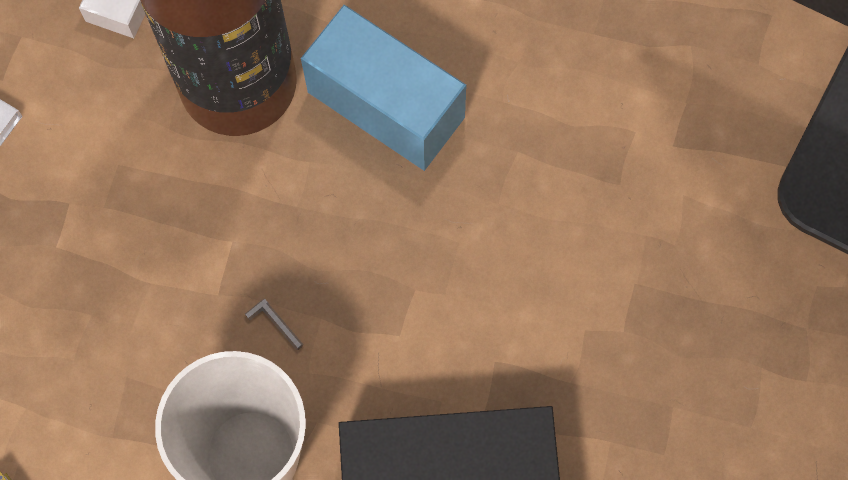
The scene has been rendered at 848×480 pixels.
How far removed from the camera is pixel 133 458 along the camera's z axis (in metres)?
0.935

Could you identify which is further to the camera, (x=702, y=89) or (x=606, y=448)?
(x=702, y=89)

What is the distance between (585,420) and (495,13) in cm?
27.2

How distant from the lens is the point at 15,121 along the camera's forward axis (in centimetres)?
99.8

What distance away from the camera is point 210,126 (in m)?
0.987

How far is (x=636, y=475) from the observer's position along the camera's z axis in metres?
0.929

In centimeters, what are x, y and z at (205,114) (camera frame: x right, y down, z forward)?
(-13.5, -7.8, 96.8)

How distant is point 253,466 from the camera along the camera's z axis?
0.929 metres

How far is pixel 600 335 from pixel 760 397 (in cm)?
10.2

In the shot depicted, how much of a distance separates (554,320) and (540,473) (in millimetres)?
113

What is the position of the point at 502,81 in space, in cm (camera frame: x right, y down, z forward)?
(5.0, -10.2, 100.4)

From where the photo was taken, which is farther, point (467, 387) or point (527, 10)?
point (527, 10)

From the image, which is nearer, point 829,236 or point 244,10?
point 244,10

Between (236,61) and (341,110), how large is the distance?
115 mm

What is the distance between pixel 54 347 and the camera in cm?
95.5

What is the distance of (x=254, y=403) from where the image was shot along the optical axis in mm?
922

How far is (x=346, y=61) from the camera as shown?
94.8 centimetres
